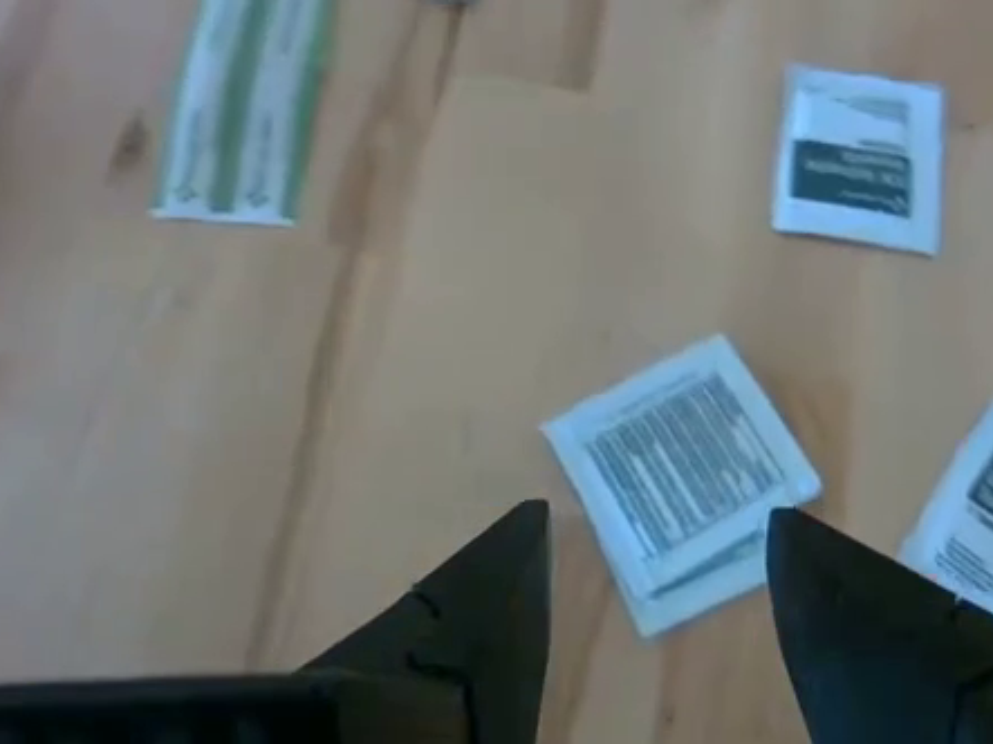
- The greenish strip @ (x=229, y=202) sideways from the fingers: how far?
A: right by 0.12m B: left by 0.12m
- B
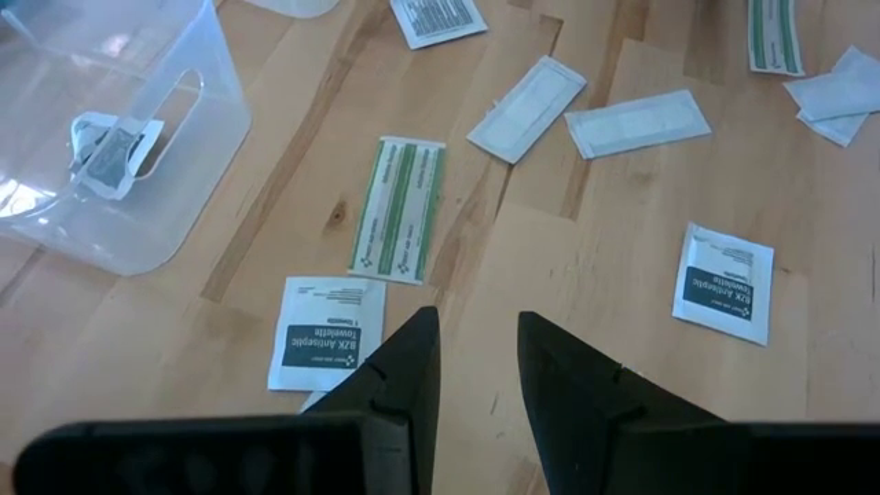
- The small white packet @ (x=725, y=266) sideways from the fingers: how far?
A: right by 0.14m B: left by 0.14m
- A
